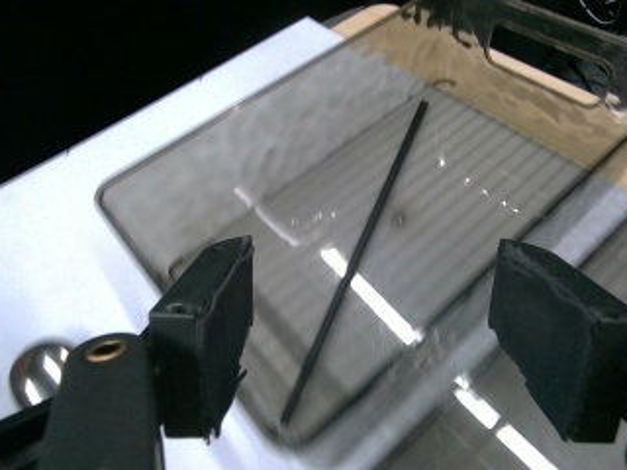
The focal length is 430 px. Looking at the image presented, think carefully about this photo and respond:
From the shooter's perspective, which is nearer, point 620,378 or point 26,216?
point 620,378

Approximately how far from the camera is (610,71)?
0.230m

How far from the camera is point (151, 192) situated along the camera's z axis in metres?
0.225

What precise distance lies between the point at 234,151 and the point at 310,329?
0.109 m

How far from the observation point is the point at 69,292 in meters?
0.267

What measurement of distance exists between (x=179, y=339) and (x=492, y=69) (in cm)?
30.0

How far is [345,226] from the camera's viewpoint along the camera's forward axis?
263 mm

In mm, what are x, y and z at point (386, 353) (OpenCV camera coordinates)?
(37, 60, 214)

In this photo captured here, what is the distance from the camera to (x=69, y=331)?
9.88 inches

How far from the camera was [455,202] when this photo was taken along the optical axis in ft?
0.855

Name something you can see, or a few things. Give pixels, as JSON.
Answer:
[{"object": "smoky clear plastic bin", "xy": [463, 185]}]

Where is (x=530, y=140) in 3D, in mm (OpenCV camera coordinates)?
(146, -64, 281)

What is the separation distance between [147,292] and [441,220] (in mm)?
182

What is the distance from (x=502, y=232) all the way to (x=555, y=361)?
7.21 inches

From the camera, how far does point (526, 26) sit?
254mm

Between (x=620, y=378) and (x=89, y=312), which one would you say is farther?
(x=89, y=312)

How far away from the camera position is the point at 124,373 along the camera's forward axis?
6.2cm

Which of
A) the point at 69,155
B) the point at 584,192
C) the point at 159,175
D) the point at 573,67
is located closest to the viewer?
the point at 584,192
